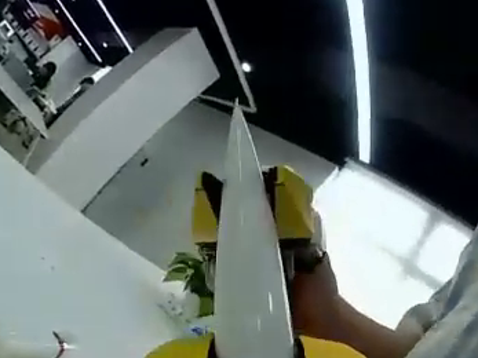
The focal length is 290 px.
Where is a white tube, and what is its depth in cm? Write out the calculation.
Location: (251, 307)
Endpoints: (213, 309), (288, 308)
Apparent size = sqrt((288 - 213)^2 + (309 - 308)^2) = 75 px
Actual size: about 2.8 cm
Distance = focal length * actual size / apparent size = 290 * 2.8 / 75 = 10.8 cm
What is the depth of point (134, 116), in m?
2.629
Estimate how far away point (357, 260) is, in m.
2.388
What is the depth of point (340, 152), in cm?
297.7
